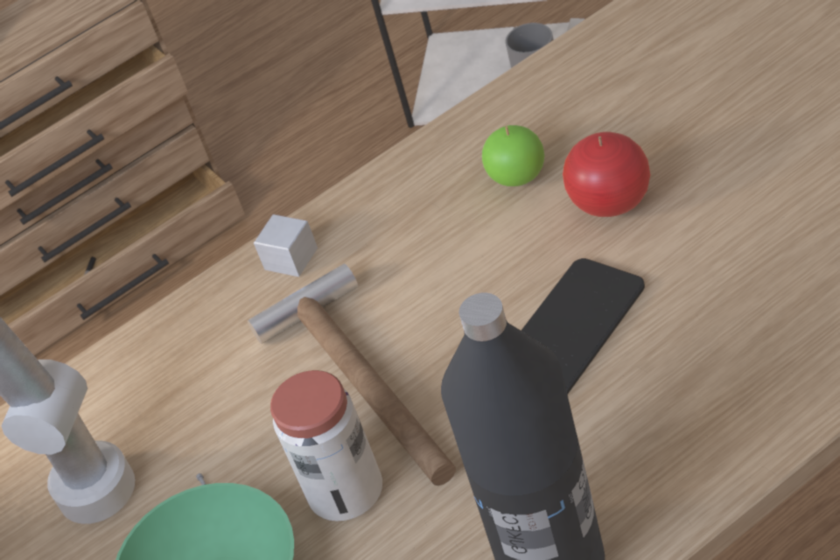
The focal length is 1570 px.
[request] Find which of the hammer seen at column 353, row 365 and the bottle seen at column 518, row 440 lies farther from the camera.
[reply] hammer
[request] Please tell me the depth of the block seen at column 285, row 245 as seen from the camera. In meters, please. Round it.
[reply] 1.6
[request] How far from the camera would you say the surface at column 102, row 470 is, in meters? Round it.
[reply] 1.4
[request] The jar seen at column 325, row 444 or the surface at column 71, row 59, farther from camera?
[reply] surface at column 71, row 59
[request] Taking 0.8 meters as the threshold, is the surface at column 247, row 381 beyond it from the camera? Return a boolean.
[reply] True
[request] What's the 3D distance the block seen at column 285, row 245 to the jar seen at column 325, row 444, in meters? Round it.
[reply] 0.3
[request] the surface at column 171, row 342 further than 3 meters from cam
Return a boolean.
[reply] False
[request] Is the surface at column 76, row 485 nearer than 3 meters to the camera or not? Return a boolean.
[reply] True
